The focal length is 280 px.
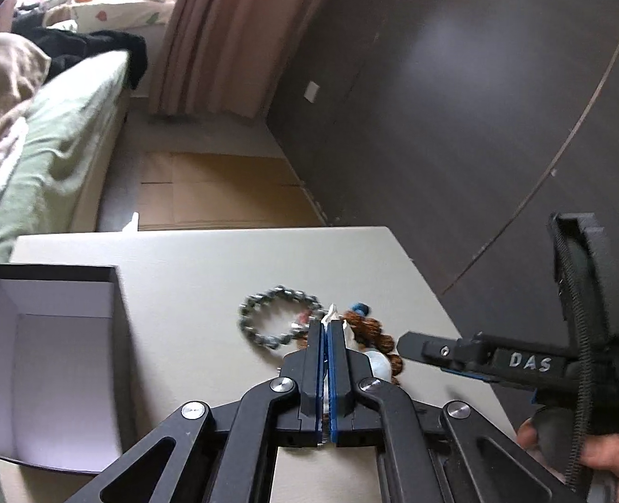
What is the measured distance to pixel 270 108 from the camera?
1504 millimetres

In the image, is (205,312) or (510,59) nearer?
(205,312)

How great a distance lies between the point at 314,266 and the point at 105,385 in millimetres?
211

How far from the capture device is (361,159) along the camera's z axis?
90.2 cm

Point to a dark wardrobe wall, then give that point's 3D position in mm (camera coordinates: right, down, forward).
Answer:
(460, 96), at (373, -394, 563)

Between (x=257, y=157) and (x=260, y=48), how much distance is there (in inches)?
23.25

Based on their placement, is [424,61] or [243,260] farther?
[424,61]

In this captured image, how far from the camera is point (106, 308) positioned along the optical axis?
0.152m

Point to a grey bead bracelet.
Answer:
(271, 317)

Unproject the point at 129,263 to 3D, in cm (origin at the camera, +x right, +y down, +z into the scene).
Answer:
(-15.0, 0.9, 20.2)

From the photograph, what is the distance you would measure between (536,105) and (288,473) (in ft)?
2.370

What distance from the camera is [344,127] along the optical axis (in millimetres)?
965

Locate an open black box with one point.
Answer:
[49,368]

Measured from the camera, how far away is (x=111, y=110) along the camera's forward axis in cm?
63.1

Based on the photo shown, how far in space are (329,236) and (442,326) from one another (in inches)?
6.33

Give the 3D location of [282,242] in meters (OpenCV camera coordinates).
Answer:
(-0.027, -0.008, 0.283)

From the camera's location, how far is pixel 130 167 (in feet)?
3.028

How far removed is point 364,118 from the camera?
87.0cm

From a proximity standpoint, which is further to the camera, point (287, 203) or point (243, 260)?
point (287, 203)

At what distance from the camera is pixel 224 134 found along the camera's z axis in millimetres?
1319
